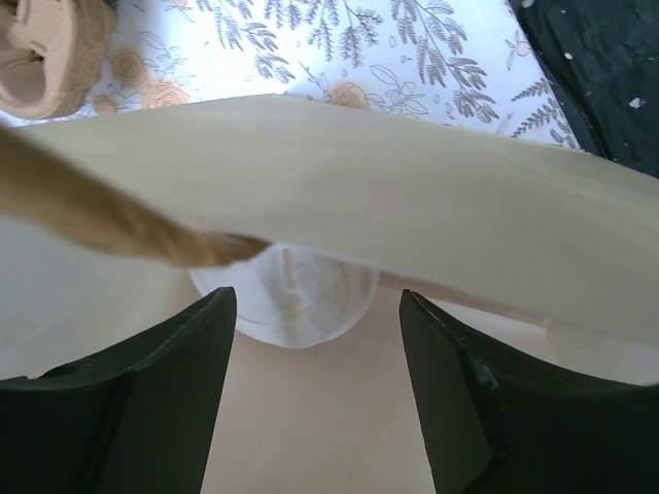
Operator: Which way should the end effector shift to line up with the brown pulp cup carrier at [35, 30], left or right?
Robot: left
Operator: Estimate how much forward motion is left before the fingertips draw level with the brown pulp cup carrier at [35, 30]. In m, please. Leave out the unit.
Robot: 0.218
